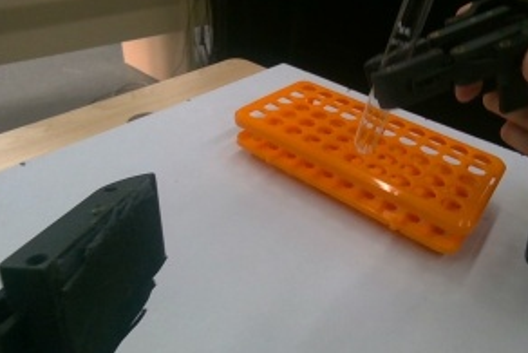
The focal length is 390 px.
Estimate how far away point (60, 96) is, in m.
1.810
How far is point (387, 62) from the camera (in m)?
0.222
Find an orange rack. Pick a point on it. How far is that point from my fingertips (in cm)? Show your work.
Where the fingertips would meet: pixel (338, 189), depth ~ 11.2 cm
Orange rack: pixel (422, 185), depth ~ 32.6 cm
Forward = object depth - fingertip depth = 32.6 - 11.2 = 21.4 cm
Right of the fingertips ~ 8.8 cm
Down from the fingertips ~ 0.0 cm
Distance = sqrt(forward**2 + right**2 + down**2) = sqrt(21.4**2 + 8.8**2 + 0.0**2) = 23.1 cm
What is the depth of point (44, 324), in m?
0.061
